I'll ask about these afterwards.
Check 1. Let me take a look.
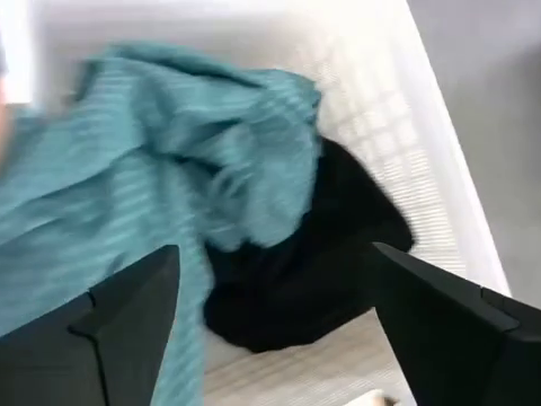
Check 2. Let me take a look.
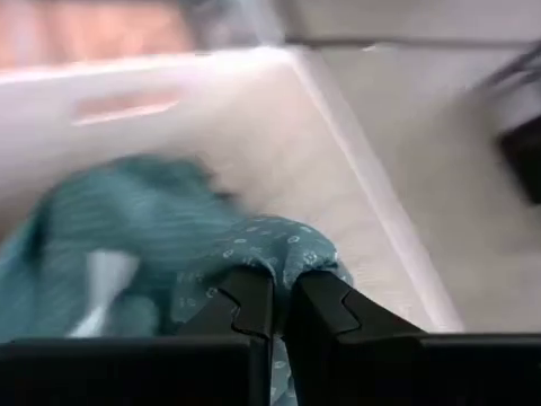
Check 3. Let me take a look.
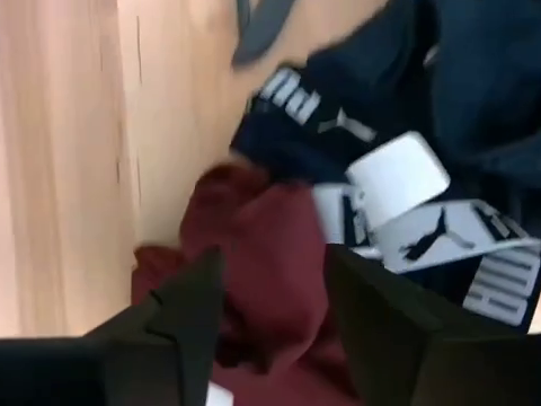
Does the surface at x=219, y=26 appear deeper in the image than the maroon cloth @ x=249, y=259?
Yes.

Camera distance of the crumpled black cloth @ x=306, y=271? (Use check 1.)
0.335 meters, roughly.

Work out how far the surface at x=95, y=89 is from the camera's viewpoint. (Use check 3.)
0.223 meters or so.

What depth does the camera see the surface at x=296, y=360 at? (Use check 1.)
Roughly 0.323 meters from the viewpoint.

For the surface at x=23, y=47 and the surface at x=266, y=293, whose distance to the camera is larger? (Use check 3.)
The surface at x=23, y=47 is further.

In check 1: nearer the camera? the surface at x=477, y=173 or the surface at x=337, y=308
Should be the surface at x=337, y=308.

